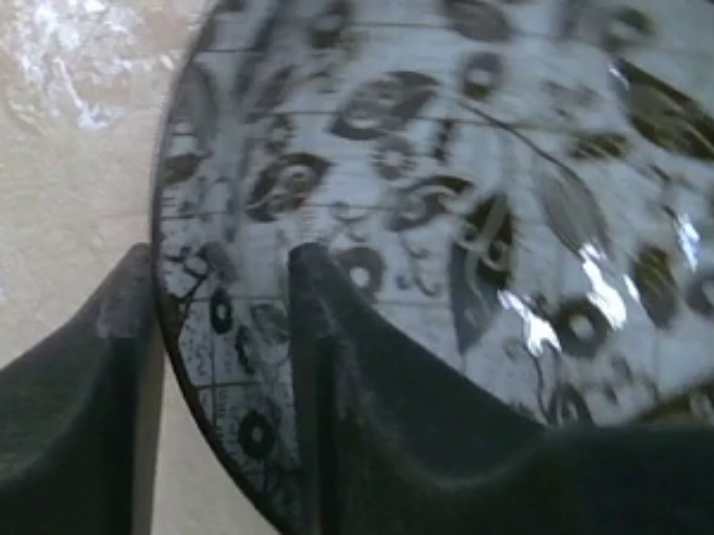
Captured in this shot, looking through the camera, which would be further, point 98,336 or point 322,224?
point 322,224

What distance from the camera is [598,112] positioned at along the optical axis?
0.165 meters

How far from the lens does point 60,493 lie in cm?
6.5

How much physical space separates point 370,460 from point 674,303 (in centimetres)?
10.5

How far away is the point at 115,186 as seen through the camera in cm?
17.5

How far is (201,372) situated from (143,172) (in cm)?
5.4

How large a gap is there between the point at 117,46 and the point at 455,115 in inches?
2.54

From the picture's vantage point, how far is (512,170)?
16.7 centimetres

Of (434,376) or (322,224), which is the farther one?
(322,224)

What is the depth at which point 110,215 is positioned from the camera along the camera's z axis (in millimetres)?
176

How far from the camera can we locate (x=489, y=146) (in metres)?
0.166

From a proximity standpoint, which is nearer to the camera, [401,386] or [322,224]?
[401,386]

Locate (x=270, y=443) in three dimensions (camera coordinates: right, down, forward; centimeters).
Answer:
(-1.3, 2.6, 14.2)

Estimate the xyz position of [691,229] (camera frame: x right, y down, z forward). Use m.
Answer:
(0.055, -0.007, 0.163)

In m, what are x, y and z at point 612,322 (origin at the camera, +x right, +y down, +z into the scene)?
(0.043, 0.009, 0.166)

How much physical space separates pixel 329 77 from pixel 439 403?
81 mm

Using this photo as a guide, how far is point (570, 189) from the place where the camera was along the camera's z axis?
0.167 m

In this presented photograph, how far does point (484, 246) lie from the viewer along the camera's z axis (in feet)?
0.549

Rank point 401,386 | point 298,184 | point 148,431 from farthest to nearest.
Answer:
point 298,184 > point 148,431 > point 401,386

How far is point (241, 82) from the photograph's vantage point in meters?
0.145

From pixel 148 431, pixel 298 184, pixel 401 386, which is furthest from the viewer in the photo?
pixel 298 184

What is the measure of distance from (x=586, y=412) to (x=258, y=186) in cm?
6.6

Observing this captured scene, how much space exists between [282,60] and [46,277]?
65 mm
